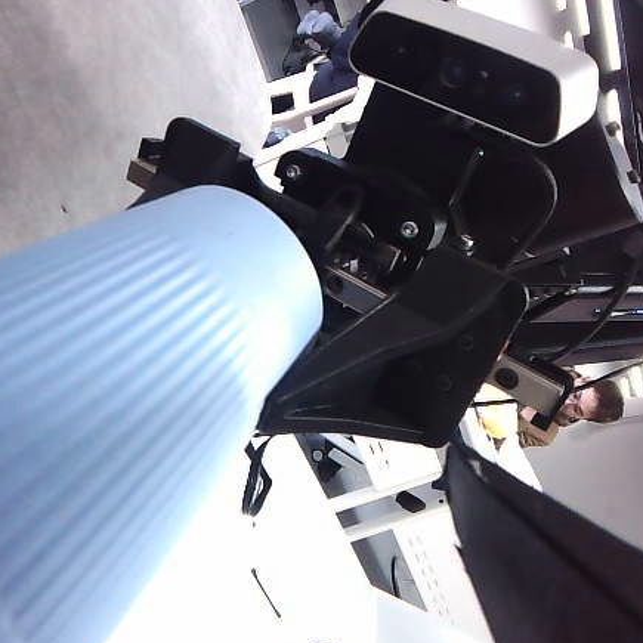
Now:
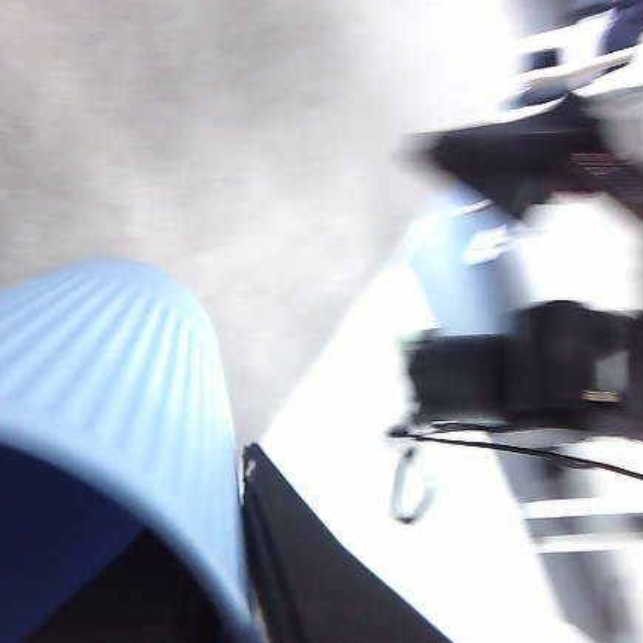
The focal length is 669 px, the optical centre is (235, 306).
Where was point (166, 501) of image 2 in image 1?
moved
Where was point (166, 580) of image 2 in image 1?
on the gripper
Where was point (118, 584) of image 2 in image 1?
on the gripper
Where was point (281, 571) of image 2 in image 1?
on the gripper
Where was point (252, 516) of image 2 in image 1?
on the gripper
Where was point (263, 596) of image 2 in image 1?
on the gripper
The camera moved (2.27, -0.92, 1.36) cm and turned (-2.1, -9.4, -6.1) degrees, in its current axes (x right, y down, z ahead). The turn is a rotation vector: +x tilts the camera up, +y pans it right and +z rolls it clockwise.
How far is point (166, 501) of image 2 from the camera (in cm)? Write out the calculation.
Match in image 1: it moved, so can't triangulate
Depth ≈ 8.6 cm
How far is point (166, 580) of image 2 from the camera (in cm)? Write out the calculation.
Match in image 1: it moves with the camera, so can't triangulate
Depth ≈ 7.9 cm
